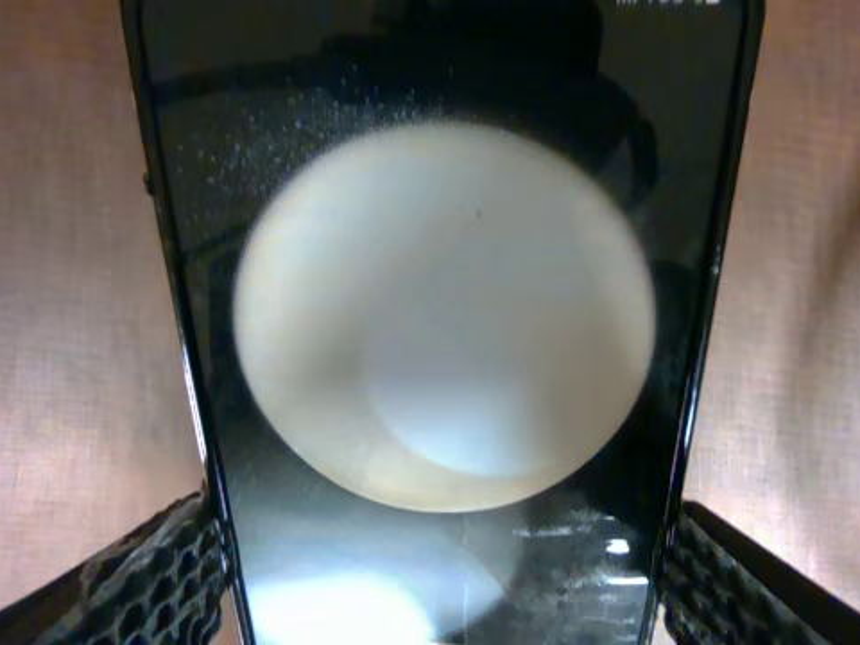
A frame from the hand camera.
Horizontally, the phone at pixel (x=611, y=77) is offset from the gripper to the right.
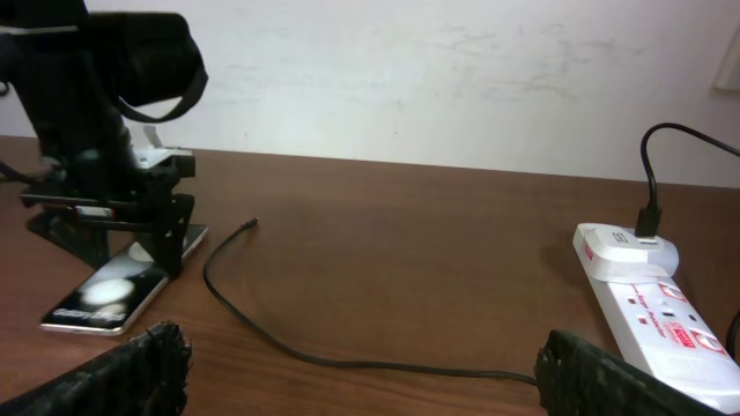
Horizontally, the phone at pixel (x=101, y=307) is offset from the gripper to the left.
